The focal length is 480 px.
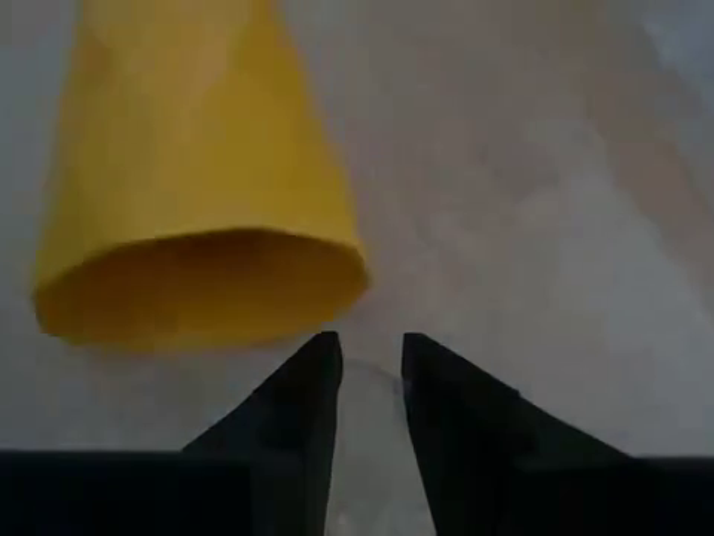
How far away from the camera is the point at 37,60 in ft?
0.68

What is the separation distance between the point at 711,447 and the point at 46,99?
0.29m

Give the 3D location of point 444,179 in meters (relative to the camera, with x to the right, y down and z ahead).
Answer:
(0.036, -0.037, 0.203)

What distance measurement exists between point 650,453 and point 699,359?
4.1 centimetres

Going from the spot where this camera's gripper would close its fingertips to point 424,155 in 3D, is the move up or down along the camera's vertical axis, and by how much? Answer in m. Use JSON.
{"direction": "up", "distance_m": 0.066}

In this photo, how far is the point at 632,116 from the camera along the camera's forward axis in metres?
0.22

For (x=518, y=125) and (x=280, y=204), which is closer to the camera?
(x=280, y=204)

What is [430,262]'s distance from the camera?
19.2 cm

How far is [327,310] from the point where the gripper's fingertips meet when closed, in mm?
56

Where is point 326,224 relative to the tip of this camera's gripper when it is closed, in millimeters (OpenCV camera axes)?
(-10, -30, 10)

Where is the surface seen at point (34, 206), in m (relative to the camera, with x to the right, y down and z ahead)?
(-0.131, -0.025, 0.186)

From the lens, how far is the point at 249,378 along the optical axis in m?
0.17

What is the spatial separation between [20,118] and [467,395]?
220 millimetres

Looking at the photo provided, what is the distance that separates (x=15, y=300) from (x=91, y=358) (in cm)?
3.9

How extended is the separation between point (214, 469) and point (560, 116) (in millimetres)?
223

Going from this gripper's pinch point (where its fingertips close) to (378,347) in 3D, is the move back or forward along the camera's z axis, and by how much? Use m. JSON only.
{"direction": "forward", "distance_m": 0.069}

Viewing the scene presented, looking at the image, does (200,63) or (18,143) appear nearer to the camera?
(200,63)

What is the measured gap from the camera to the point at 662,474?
0.122 feet

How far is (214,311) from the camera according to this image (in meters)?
0.17

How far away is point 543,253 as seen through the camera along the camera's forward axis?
0.20 meters

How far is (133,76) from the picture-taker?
0.11 meters

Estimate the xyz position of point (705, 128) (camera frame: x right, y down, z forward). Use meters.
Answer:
(0.148, -0.059, 0.215)

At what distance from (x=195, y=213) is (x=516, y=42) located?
7.49 inches

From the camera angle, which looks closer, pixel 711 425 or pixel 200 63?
pixel 200 63

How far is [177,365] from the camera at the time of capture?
0.17 meters
